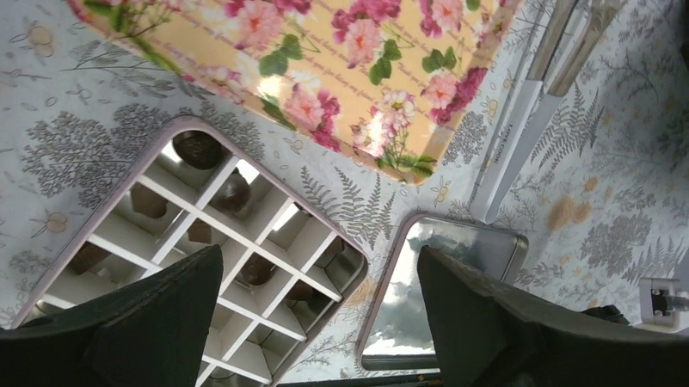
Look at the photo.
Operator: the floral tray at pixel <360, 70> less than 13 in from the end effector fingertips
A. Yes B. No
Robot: A.
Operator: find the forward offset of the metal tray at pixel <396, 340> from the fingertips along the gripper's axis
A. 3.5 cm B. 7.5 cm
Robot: B.
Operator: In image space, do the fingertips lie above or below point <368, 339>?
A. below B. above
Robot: B.
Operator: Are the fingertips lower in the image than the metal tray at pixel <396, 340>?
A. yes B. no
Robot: B.
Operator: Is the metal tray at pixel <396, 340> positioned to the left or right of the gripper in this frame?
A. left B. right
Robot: B.
